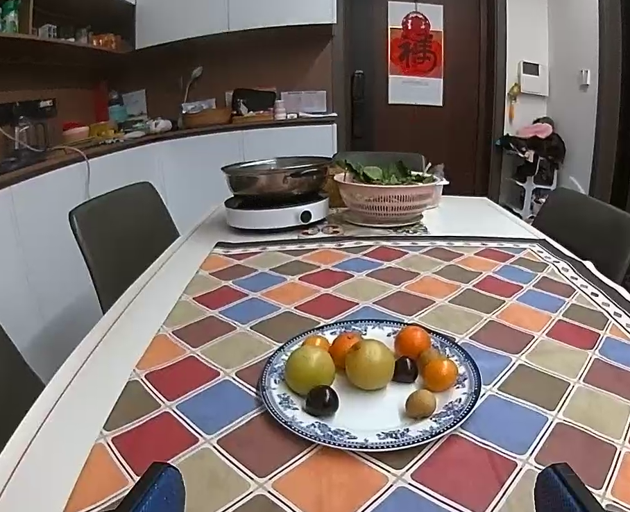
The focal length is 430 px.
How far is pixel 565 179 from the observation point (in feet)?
6.665

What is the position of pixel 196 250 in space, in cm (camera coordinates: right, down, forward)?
(-25.2, -1.9, 88.5)

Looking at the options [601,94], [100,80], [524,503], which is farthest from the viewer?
[100,80]

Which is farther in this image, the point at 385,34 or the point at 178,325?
the point at 385,34

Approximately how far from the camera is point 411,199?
2.977ft

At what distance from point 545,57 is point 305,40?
137.8 cm

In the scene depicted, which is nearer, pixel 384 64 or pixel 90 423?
pixel 90 423

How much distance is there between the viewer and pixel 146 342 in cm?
51.9

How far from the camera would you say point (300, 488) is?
0.289 m

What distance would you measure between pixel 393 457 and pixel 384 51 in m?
2.469

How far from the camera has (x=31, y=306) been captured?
100.6 centimetres

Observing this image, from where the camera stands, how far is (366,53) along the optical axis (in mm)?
2329

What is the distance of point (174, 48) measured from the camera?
2.014 metres

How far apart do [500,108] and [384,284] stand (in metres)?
2.066

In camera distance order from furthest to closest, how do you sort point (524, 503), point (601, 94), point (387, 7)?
point (387, 7)
point (601, 94)
point (524, 503)

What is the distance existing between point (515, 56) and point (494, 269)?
6.736 feet

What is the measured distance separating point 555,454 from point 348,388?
0.207 m

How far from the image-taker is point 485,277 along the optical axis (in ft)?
2.205

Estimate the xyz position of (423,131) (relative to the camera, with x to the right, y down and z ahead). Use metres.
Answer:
(0.631, -0.775, 2.465)

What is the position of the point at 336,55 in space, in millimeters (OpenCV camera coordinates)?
(92, -1118, 2173)

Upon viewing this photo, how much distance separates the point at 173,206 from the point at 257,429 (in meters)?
1.963

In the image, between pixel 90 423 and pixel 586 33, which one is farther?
pixel 586 33

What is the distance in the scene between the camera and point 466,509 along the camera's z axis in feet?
0.828
